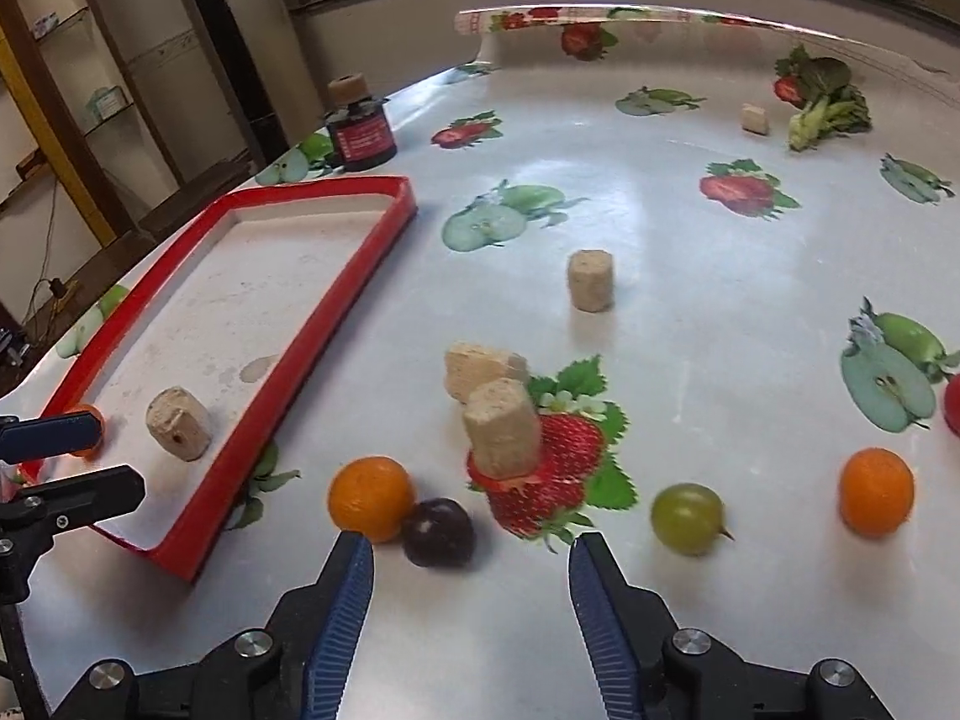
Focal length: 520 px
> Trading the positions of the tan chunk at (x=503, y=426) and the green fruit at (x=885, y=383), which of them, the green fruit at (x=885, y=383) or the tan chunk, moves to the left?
the green fruit
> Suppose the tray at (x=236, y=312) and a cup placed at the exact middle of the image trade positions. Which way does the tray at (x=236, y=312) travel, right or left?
right
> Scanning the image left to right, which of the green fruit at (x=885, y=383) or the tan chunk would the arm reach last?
the green fruit
